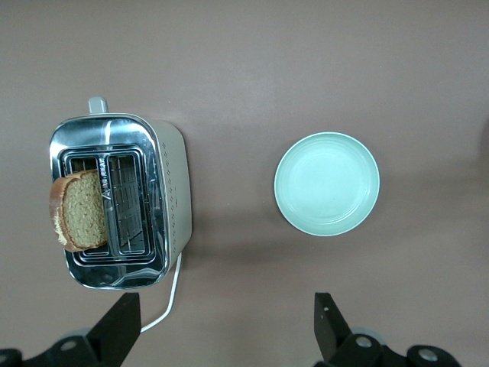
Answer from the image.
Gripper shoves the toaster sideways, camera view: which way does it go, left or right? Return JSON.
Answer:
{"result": "left"}
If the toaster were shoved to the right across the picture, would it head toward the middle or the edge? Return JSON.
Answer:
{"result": "the middle"}
